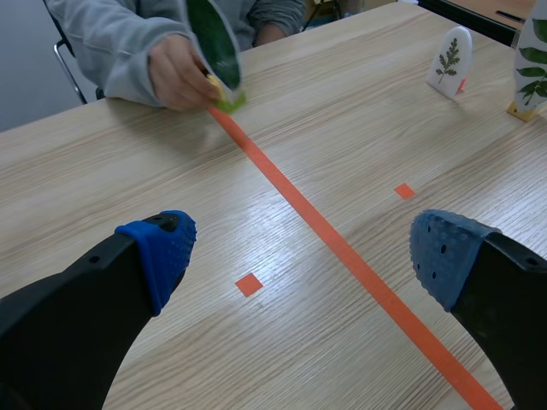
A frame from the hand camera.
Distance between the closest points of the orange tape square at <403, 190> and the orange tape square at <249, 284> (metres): 0.20
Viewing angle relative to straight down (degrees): 38
